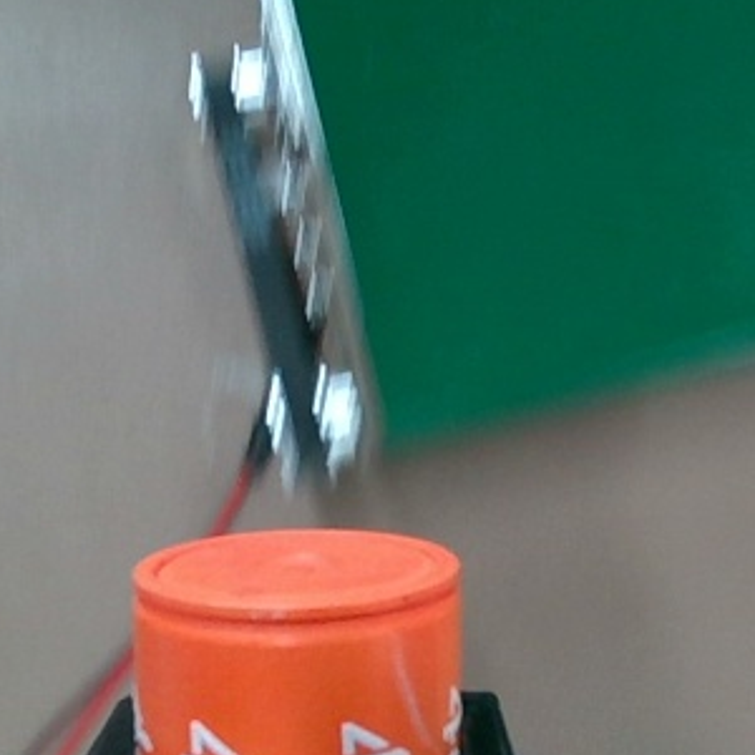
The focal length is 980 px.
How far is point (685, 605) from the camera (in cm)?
33.7
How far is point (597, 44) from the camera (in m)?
0.267
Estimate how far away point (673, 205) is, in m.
0.269
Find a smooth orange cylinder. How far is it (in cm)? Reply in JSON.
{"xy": [298, 655], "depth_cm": 11.2}
